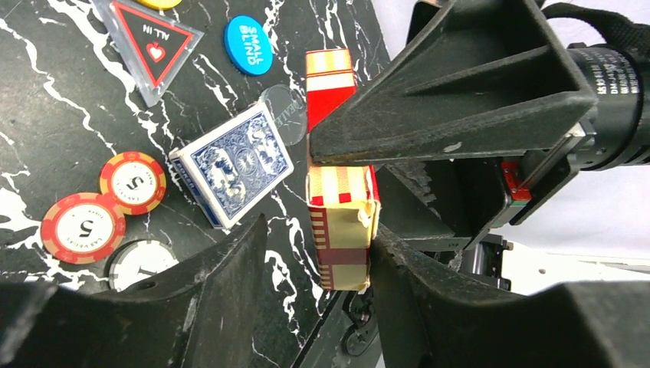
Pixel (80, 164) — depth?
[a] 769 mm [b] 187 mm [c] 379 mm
b

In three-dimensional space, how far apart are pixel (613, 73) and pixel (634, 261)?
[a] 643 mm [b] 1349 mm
a

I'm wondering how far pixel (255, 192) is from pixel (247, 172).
17 mm

